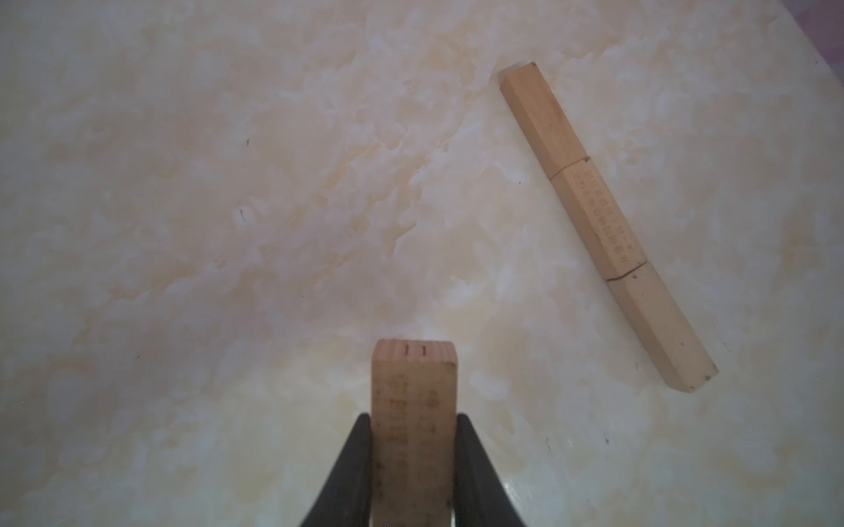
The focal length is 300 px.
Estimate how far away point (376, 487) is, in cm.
8.2
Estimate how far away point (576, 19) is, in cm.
23.5
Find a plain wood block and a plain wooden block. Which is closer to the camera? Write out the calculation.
Plain wood block: at (525, 90), depth ≈ 20.8 cm
Plain wooden block: at (414, 366), depth ≈ 8.3 cm
Depths: 8.3 < 20.8
Answer: plain wooden block
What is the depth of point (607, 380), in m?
0.19
